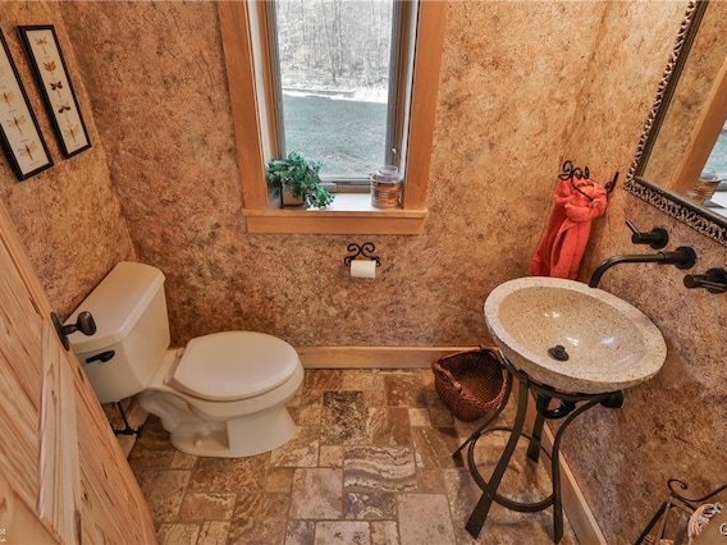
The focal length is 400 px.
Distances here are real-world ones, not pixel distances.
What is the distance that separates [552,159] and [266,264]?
4.22 feet

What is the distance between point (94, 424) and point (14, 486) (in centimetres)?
46

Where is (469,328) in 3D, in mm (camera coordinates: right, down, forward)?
(538, 285, 2070)

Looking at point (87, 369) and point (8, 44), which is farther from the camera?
point (87, 369)

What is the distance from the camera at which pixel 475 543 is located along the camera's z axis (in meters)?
1.46

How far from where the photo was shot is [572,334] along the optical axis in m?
1.33

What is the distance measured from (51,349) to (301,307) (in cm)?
121

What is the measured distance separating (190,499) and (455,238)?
4.99 ft

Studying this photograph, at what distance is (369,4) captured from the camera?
1523 mm

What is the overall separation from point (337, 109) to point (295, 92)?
0.19m

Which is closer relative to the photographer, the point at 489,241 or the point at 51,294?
the point at 51,294

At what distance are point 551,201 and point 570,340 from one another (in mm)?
672

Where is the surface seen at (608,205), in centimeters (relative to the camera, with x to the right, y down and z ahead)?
(85, -23, 141)

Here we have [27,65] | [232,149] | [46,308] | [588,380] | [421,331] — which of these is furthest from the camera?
[421,331]

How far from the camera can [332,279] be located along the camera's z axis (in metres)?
1.89

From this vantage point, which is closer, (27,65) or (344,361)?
(27,65)

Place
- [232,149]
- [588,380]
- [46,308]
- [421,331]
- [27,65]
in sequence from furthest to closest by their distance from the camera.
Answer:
[421,331]
[232,149]
[27,65]
[588,380]
[46,308]

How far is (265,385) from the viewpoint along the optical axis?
4.96 ft

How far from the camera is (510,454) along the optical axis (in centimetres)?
139

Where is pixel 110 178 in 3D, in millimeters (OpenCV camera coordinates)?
(-1010, -375, 1591)

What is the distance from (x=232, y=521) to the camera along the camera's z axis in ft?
4.93

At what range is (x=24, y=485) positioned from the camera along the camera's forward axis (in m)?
0.56

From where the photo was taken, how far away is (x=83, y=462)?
32.5 inches
